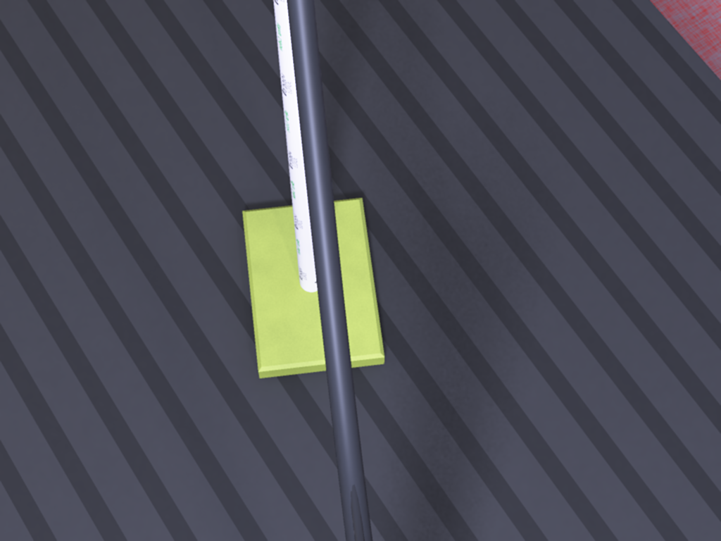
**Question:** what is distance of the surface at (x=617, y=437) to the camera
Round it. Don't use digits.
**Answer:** seventy-five centimetres

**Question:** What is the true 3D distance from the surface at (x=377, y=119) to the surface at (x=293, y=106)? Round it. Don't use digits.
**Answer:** twenty-six centimetres

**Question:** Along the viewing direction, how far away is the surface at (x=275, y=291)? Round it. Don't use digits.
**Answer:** seventy-seven centimetres

